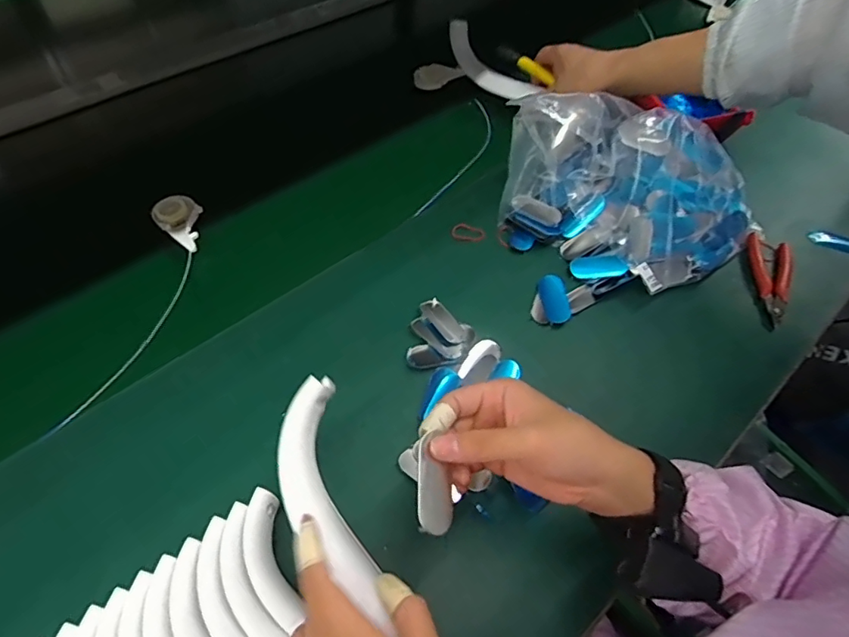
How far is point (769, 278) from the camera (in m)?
0.569
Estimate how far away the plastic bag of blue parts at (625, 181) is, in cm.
56.1
